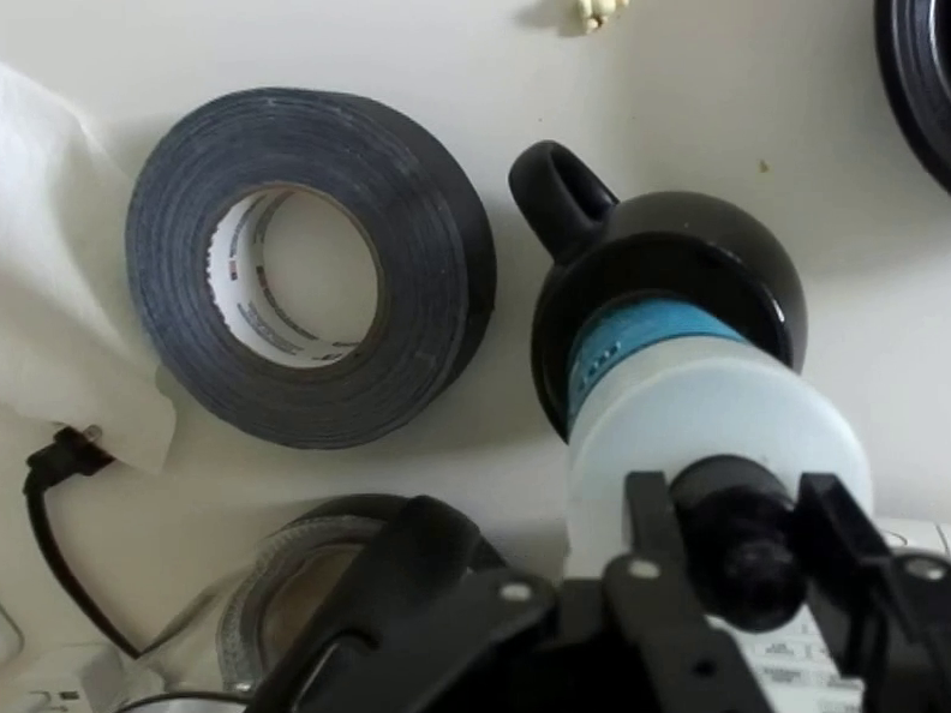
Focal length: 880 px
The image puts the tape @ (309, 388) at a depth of 38.9 cm.
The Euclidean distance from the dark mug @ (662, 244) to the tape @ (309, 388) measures 18.3 cm.
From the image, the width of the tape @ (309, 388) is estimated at 15.9 cm.
